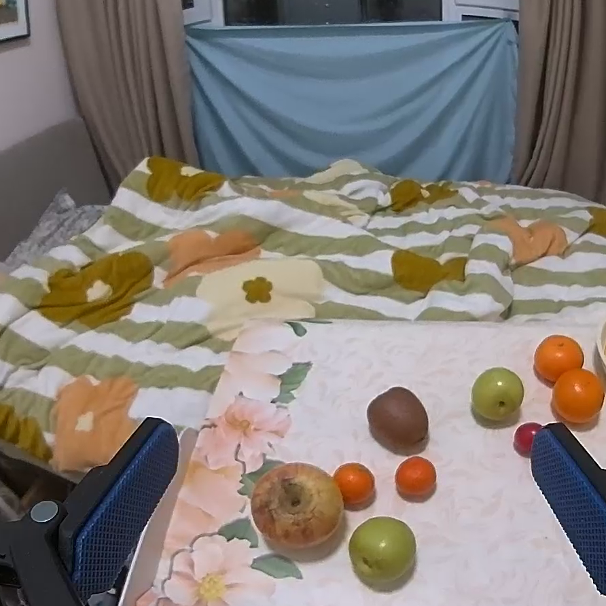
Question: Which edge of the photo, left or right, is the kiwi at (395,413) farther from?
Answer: Left.

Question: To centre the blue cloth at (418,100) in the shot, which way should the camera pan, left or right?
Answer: Right.

